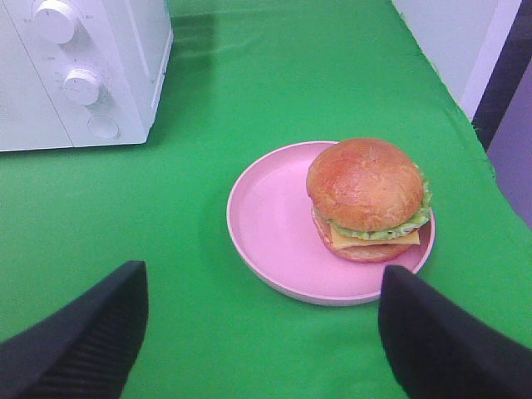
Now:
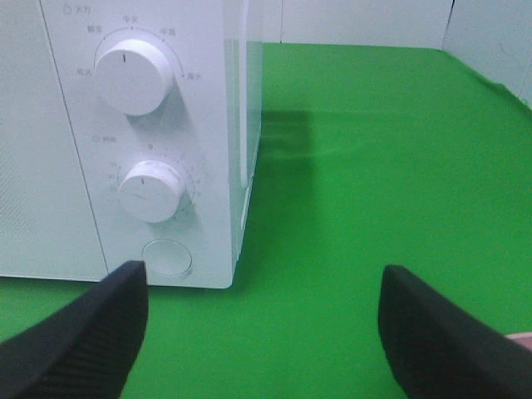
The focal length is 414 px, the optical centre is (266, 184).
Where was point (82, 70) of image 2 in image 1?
[26, 20]
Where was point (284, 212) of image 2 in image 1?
[187, 95]
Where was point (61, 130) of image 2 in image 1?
[21, 56]
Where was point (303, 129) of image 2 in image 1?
[210, 30]
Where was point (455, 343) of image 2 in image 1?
on the gripper
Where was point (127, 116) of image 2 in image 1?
[57, 44]
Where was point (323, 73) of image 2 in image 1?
out of view
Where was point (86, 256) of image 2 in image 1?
[54, 131]
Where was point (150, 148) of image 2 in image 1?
[75, 61]
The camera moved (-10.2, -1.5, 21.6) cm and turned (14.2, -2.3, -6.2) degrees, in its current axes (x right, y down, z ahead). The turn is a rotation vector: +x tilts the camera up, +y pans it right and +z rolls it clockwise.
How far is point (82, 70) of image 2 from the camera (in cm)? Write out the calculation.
Same point in image 1: (26, 20)
Lens distortion: small
With the camera's turn undone = (26, 20) rotated by (-14.2, 2.3, 6.2) degrees = (75, 111)
Shift in y = 111 - 70 = 41 px
Pixels from centre = 111 - 184 = -73 px
Depth = (focal length · move down - pixels from centre · move ahead) / shift = (414 · (-1.5) - (-73) · 21.6) / 41 = (-621 - (-1576.8)) / 41 = 955.8 / 41 = 23.3 cm
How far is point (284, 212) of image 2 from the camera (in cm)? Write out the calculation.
Same point in image 1: (187, 95)
Lens distortion: small
With the camera's turn undone = (187, 95) rotated by (-14.2, 2.3, 6.2) degrees = (210, 192)
Shift in x = 210 - 284 = -74 px
Pixels from centre = 210 - 266 = -56 px
Depth = (focal length · move right - pixels from centre · move ahead) / shift = (414 · (-10.2) - (-56) · 21.6) / (-74) = (-4222.8 - (-1209.6)) / (-74) = -3013.2 / (-74) = 40.7 cm
